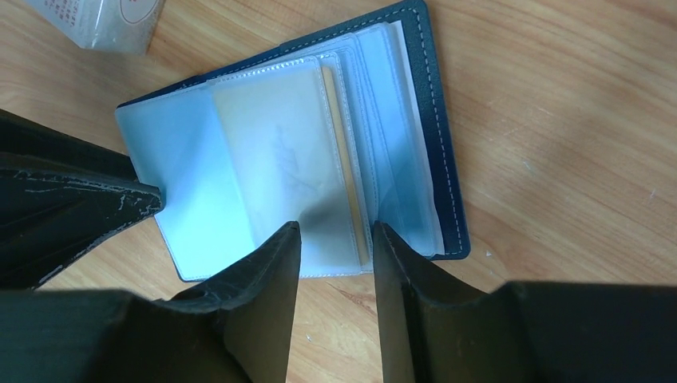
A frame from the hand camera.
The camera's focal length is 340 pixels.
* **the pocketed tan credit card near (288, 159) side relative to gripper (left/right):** Left
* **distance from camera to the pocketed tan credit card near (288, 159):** 15 cm
